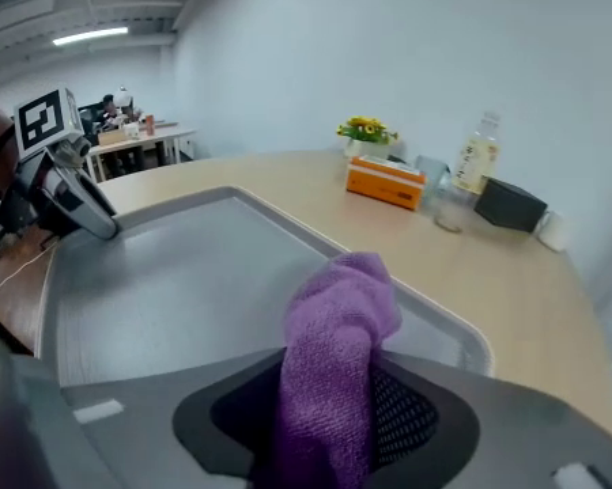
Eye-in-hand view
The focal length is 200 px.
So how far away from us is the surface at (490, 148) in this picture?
22.5 centimetres

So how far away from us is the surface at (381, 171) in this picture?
36.8 centimetres

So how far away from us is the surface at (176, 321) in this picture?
13.9 centimetres

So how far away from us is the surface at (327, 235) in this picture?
27.2 centimetres

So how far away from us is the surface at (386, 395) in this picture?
6.7 centimetres

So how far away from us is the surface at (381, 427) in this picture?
6.6 centimetres

